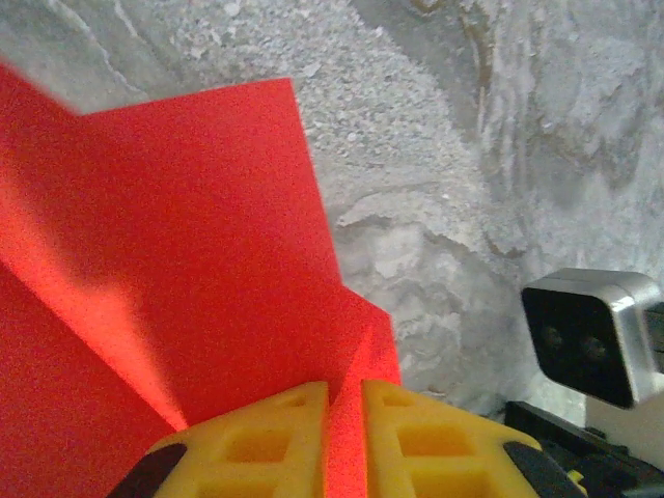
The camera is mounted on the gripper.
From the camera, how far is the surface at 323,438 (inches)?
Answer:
2.9
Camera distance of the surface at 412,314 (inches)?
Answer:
5.4
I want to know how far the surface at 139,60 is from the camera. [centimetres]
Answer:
7.5
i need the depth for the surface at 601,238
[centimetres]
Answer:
27.0
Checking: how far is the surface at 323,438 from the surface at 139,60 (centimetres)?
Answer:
7.7
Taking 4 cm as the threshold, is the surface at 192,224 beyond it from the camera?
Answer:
yes
